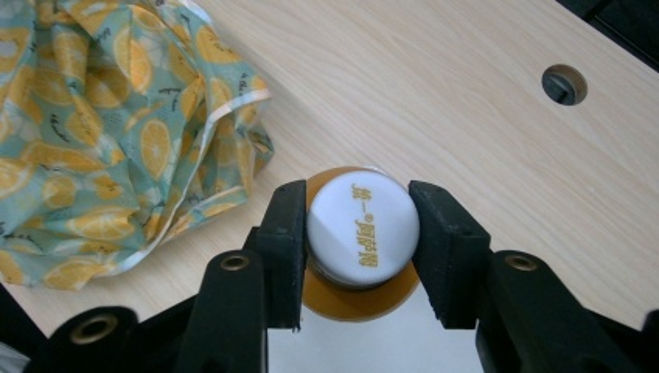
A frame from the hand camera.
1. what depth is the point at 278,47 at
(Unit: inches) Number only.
14.1
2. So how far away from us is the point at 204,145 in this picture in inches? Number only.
10.4
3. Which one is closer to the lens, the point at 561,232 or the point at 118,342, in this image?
point at 118,342
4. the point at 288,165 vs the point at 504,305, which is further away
point at 288,165
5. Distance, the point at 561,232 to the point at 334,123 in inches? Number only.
9.5
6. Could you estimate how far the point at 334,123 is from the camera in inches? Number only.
13.3
